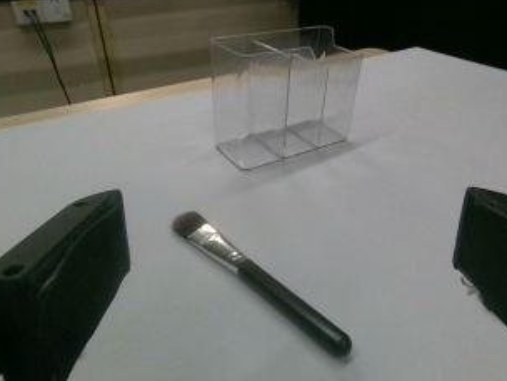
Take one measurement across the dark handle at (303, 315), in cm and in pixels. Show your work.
Real span ~ 7.5 cm
Opposite edges: (241, 263), (348, 352)
Span in pixels = sqrt((348 - 241)**2 + (352 - 263)**2) = 139 px
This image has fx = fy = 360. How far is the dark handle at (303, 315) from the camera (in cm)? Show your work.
Distance from the camera = focal length * real span / span in pixels = 360 * 7.5 / 139 = 19.4 cm
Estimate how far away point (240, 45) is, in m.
0.313
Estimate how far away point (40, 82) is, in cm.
131.0
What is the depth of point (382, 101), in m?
0.463
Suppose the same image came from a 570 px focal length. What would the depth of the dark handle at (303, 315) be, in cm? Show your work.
Distance from the camera = focal length * real span / span in pixels = 570 * 7.5 / 139 = 30.8 cm
